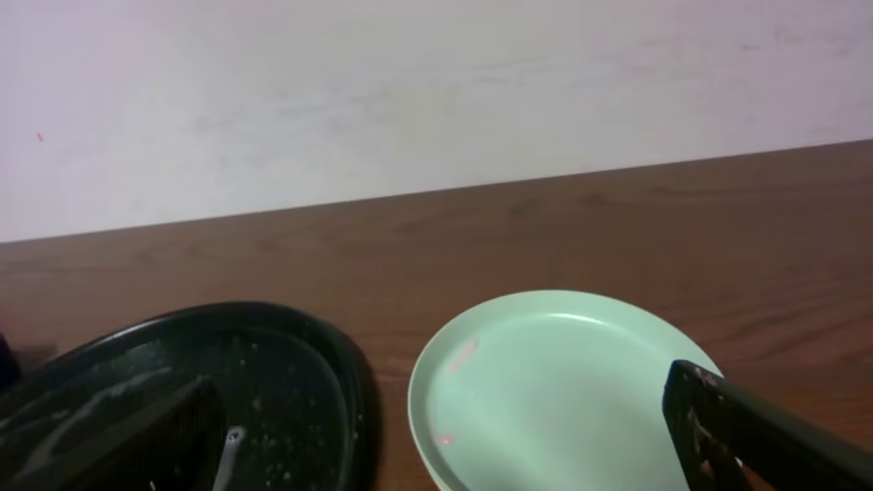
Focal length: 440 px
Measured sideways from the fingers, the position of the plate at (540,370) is 7cm to the right.
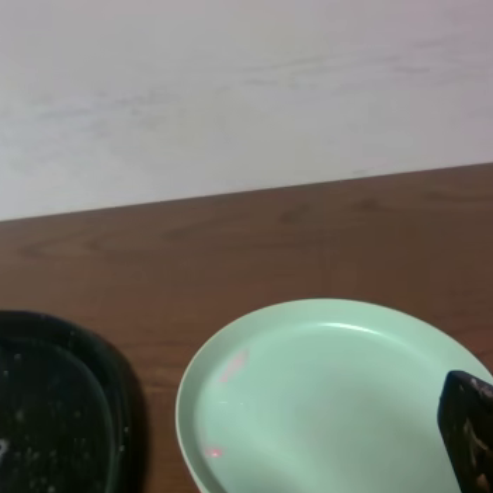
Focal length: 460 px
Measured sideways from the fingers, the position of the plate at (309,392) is 7cm to the right.
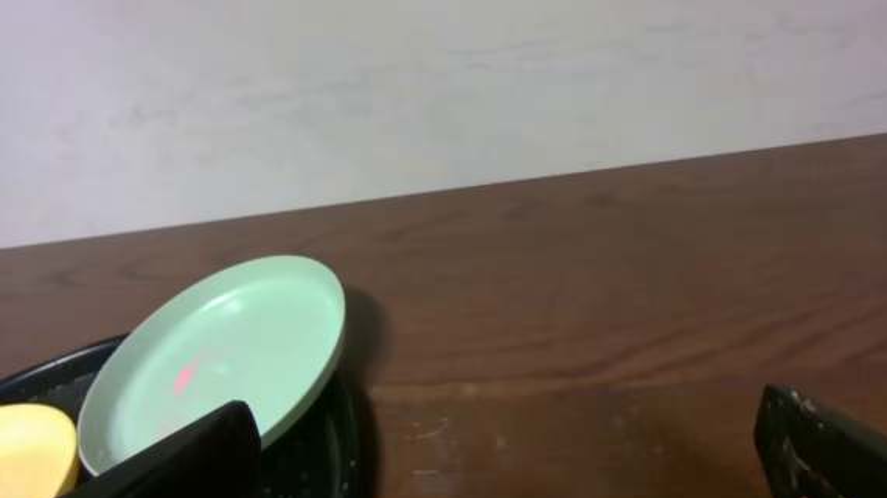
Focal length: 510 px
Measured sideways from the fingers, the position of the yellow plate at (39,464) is 29cm to the left.
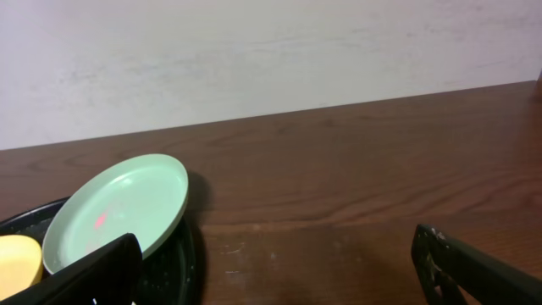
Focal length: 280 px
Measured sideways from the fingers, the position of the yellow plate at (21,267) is 29cm to the left.
